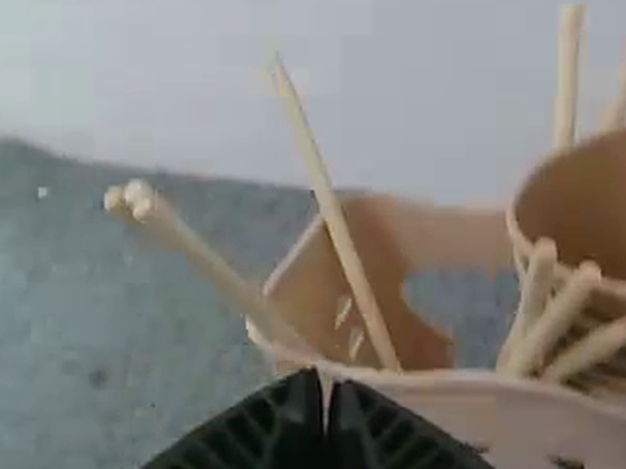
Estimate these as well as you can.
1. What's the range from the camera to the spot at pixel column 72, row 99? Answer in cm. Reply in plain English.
Along the camera's viewing axis, the spot at pixel column 72, row 99 is 70.8 cm out.
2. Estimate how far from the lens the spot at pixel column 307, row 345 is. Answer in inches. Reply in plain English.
Relative to the camera, the spot at pixel column 307, row 345 sits at a depth of 9.4 in.
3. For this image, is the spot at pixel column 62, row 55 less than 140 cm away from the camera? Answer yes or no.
yes
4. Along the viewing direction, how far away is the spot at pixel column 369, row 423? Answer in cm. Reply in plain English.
The camera is separated from the spot at pixel column 369, row 423 by 11.5 cm.
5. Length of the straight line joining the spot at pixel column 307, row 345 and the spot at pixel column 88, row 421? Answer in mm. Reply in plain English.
Measured point to point, the spot at pixel column 307, row 345 and the spot at pixel column 88, row 421 are 246 mm apart.
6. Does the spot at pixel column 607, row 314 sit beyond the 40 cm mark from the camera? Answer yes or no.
no
